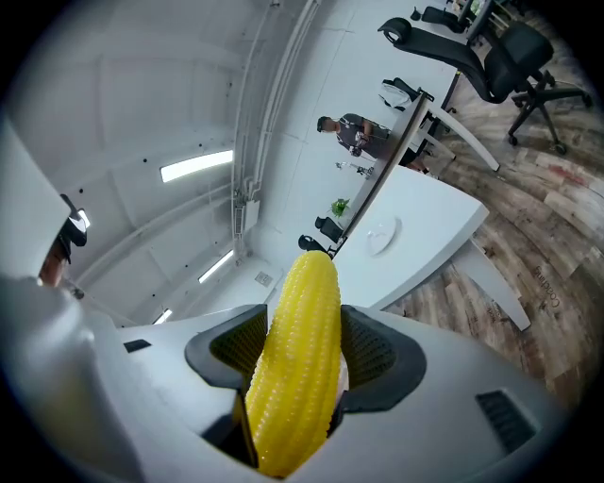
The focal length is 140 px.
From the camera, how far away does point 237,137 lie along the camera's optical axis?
258.4 centimetres

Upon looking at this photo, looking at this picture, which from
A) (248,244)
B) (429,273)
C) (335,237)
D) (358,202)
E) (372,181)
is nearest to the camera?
(429,273)

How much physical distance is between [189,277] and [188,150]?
3274mm

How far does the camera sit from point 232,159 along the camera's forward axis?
219.8cm

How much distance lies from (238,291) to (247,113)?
5.249m

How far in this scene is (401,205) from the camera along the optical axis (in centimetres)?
36.7

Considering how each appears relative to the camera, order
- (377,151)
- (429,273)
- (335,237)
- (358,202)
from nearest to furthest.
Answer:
(429,273)
(358,202)
(377,151)
(335,237)

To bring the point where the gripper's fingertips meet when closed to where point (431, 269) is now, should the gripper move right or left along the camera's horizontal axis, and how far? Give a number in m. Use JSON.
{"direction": "right", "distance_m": 0.209}

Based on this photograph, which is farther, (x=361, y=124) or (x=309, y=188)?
(x=309, y=188)

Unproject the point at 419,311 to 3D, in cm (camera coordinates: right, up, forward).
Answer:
(86.3, -55.5, 81.7)

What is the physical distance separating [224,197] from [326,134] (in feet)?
9.329

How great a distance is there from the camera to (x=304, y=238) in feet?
6.510

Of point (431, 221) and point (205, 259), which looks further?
point (205, 259)

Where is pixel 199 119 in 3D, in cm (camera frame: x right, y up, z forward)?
(-194.7, 221.7, 186.6)

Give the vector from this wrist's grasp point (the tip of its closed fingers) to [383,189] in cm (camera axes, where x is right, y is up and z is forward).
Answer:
(39.3, 28.4, 50.9)

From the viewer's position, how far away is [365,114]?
199.7 centimetres

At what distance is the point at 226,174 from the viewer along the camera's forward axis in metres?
3.203

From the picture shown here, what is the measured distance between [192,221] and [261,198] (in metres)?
2.032

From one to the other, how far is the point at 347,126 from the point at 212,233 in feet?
13.485

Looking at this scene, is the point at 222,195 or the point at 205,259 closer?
the point at 222,195

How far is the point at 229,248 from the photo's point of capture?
4608 mm

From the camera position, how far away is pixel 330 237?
3237 mm

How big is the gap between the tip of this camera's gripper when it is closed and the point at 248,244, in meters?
5.961

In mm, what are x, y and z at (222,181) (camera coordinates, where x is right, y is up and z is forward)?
(-2051, 1410, 3210)

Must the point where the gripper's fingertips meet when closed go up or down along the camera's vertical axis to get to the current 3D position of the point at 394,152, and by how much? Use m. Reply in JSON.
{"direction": "up", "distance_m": 0.595}

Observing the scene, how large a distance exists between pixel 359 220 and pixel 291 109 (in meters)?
3.009

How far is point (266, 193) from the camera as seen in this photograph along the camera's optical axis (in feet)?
13.033
